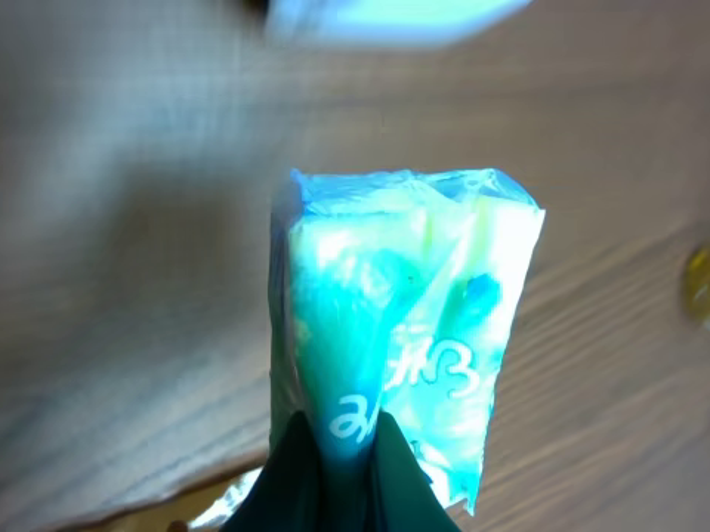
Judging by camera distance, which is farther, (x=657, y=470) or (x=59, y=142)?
(x=657, y=470)

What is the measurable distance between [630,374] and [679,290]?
2.79 inches

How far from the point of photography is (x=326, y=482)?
7.9 cm

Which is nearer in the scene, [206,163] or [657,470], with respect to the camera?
[206,163]

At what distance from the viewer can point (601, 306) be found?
0.981 ft

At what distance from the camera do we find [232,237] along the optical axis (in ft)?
0.561

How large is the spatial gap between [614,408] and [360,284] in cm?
32.8

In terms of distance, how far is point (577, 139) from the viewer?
256 millimetres

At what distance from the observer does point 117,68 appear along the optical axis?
0.466 feet

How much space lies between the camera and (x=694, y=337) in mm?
373

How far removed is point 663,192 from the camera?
1.011 feet

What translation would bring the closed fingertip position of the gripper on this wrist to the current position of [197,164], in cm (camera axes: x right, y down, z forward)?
(-4.9, -6.8, 6.4)

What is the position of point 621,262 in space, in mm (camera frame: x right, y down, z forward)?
(165, -2, 301)

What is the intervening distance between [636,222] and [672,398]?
16.6 centimetres

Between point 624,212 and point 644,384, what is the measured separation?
0.139 m

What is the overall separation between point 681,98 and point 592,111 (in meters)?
0.086

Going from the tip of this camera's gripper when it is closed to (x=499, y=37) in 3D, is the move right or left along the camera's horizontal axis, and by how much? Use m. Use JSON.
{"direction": "right", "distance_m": 0.068}

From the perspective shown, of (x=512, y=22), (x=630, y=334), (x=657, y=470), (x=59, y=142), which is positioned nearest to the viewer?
(x=59, y=142)

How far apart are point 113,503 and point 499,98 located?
22.9 centimetres

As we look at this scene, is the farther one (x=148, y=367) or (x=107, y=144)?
(x=148, y=367)

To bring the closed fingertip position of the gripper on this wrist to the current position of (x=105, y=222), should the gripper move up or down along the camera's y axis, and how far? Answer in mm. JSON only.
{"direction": "up", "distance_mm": 48}

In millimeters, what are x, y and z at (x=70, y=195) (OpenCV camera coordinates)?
(-86, -21, 142)

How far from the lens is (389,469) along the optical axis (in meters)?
0.069

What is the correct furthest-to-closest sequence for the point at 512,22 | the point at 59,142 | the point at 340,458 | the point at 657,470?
the point at 657,470, the point at 512,22, the point at 59,142, the point at 340,458

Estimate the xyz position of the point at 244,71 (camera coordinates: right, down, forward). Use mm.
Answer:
(-37, -66, 161)

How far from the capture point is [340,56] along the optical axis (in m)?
0.178

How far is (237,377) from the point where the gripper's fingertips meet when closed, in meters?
0.097
